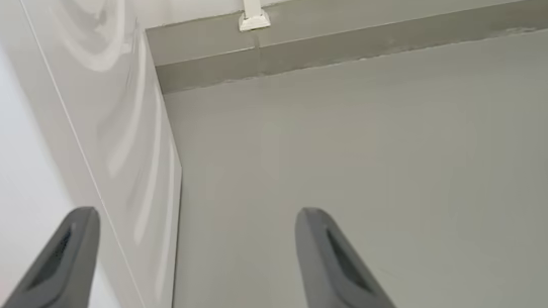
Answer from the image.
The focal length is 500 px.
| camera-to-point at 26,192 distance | 34.4 centimeters |
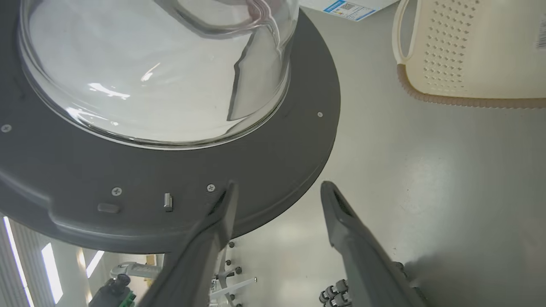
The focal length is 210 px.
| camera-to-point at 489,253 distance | 33.8 centimeters |
